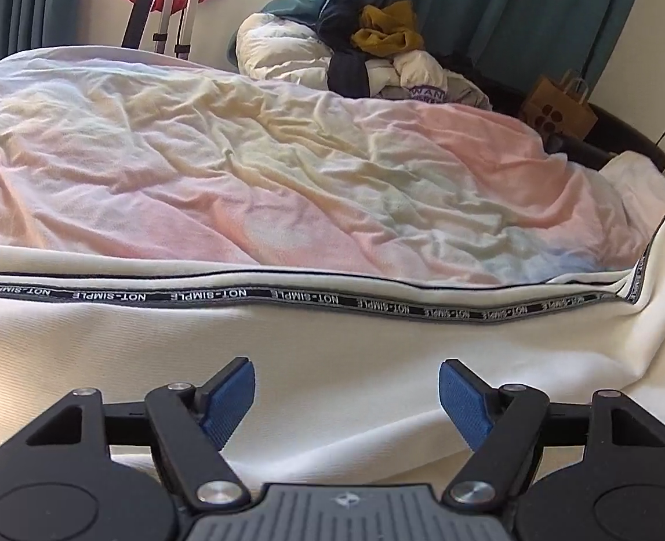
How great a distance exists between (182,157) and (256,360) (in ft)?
0.906

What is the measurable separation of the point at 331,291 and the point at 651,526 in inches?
8.83

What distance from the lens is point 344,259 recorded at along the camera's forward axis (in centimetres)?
35.7

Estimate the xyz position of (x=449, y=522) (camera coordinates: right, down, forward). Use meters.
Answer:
(0.016, 0.036, 0.053)

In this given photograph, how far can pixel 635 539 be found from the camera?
0.138ft

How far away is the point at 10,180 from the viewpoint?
0.282 meters

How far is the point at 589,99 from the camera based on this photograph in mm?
1798

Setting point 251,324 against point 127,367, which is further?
point 251,324

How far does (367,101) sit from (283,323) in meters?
0.487

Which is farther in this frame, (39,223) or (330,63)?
(330,63)

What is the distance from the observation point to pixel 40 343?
16.8 cm

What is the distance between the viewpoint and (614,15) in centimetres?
149.3

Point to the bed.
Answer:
(228,184)

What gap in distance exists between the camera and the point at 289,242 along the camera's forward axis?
34.6 centimetres

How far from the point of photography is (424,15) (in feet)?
4.776

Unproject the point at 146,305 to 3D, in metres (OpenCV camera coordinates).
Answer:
(-0.097, 0.018, 0.212)

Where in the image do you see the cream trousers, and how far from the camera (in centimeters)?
(286,352), 22.6 centimeters

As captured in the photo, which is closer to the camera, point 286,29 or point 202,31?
point 286,29

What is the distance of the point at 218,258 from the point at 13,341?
0.168 metres
